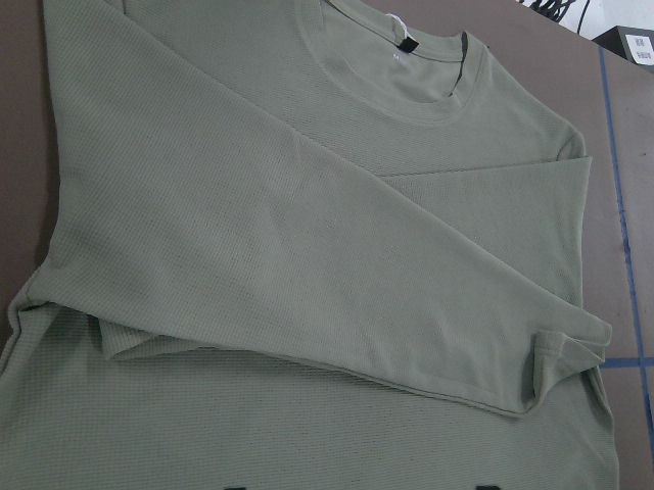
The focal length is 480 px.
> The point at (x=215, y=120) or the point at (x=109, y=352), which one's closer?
the point at (x=109, y=352)
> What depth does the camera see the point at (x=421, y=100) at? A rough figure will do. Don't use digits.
four hundred thirty millimetres
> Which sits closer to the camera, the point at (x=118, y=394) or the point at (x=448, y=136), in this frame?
the point at (x=118, y=394)
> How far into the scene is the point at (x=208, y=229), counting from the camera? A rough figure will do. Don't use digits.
three hundred six millimetres
